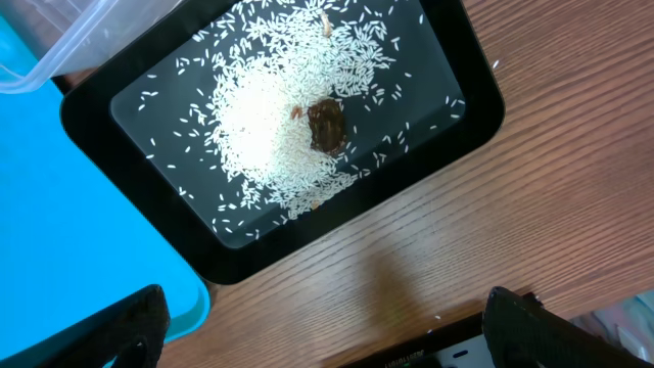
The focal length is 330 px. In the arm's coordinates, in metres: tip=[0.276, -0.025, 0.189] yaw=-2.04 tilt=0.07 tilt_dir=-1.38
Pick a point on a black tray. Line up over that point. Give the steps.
Black tray: pixel (228, 256)
Where the gripper would land: (313, 140)
Error right in the image ≈ -0.079 m
Error up in the image ≈ -0.112 m
Image right, in the arm's axes = (cos(yaw), sin(yaw)) = (cos(-2.04), sin(-2.04)) = (-0.452, -0.892)
Image up, in the arm's axes = (-sin(yaw), cos(yaw)) = (0.892, -0.452)
Move = error right * image right + error up * image up = -0.079 * (-0.452, -0.892) + (-0.112) * (0.892, -0.452) = (-0.064, 0.121) m
Goal = tip + move = (0.276, -0.025) + (-0.064, 0.121) = (0.212, 0.096) m
Length of the move = sqrt((-0.064)^2 + 0.121^2) = 0.137 m
Lined up to begin with (within 0.02 m)? 0.137 >= 0.02, so no
